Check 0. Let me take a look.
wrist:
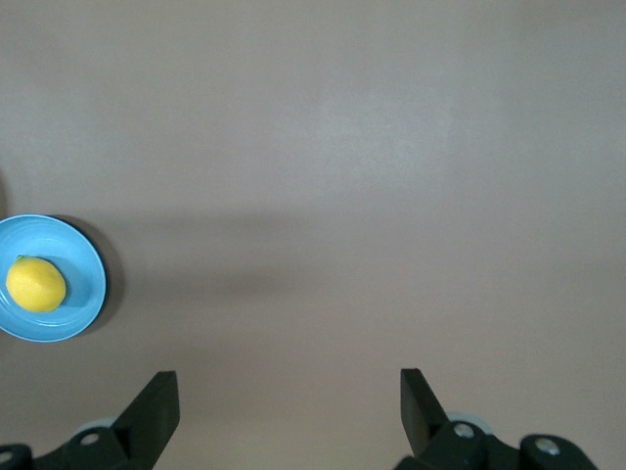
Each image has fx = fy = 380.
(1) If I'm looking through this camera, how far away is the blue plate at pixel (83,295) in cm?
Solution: approx. 58.6 centimeters
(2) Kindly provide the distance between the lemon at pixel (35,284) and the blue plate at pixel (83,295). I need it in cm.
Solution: approx. 7.0 centimeters
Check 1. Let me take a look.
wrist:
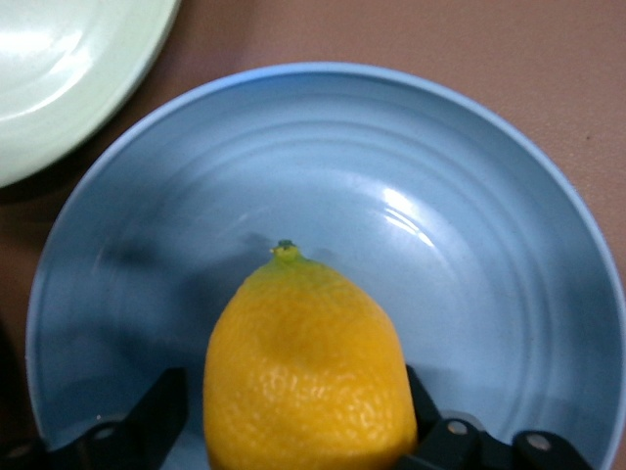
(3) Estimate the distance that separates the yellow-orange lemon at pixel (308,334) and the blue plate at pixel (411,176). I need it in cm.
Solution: approx. 6.8 centimeters
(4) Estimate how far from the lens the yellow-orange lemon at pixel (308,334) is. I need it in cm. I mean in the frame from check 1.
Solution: approx. 8.8 centimeters
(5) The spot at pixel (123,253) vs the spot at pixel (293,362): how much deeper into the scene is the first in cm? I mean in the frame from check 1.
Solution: approx. 5.1 centimeters
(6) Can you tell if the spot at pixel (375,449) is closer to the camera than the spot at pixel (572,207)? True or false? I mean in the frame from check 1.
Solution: true
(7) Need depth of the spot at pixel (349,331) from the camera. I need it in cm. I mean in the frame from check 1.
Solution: approx. 9.1 centimeters
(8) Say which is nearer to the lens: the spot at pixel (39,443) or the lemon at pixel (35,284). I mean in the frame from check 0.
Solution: the lemon at pixel (35,284)
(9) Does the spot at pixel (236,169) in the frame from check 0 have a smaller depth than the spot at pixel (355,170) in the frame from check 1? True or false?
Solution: false
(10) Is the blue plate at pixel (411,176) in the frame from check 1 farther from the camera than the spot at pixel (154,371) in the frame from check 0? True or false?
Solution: false
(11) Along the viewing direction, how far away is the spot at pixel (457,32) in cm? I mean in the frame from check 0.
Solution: approx. 54.3 centimeters
